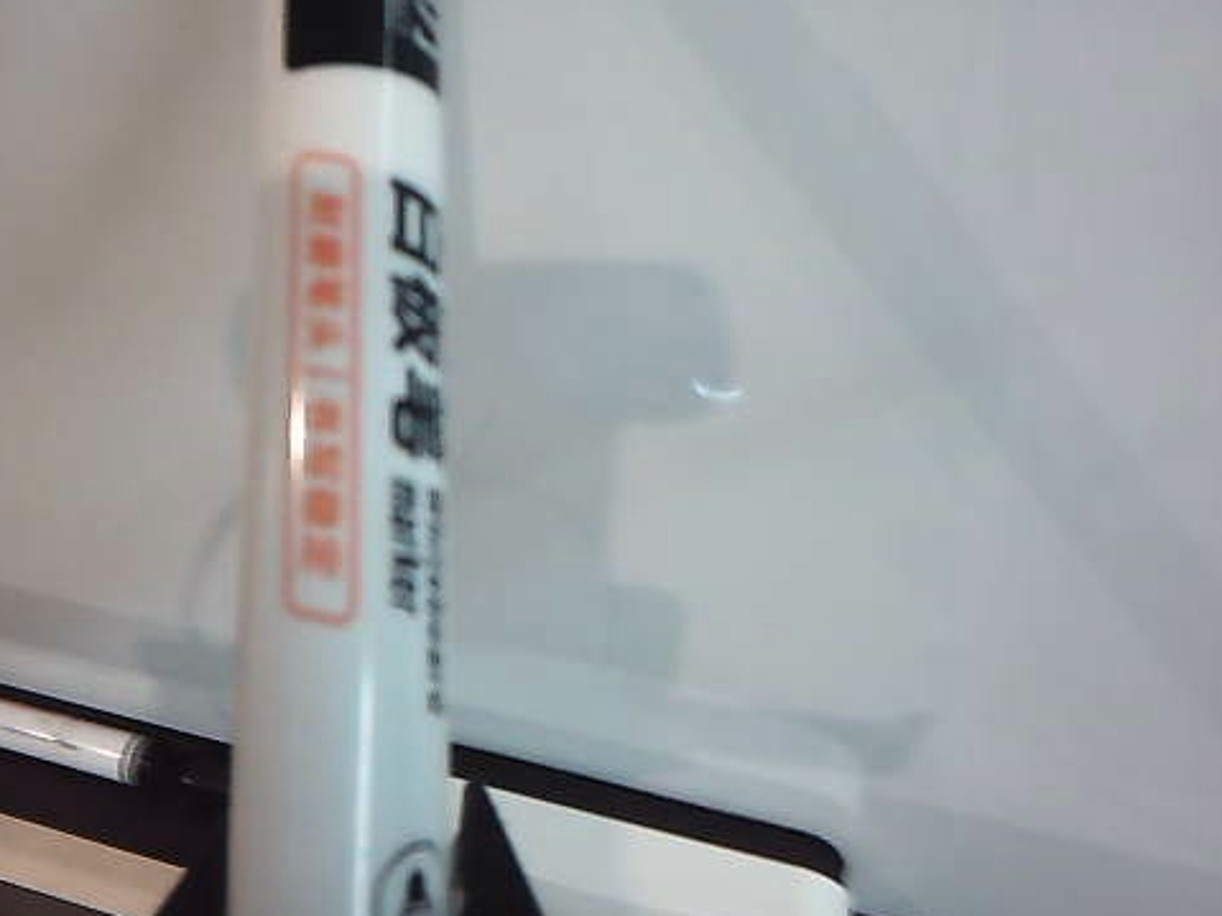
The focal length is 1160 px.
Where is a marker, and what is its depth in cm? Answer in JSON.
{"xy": [343, 830], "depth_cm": 7.9}
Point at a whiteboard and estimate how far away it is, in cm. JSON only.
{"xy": [863, 90], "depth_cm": 14.0}
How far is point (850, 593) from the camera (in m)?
0.217
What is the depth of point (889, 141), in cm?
14.4
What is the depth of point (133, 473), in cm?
26.8
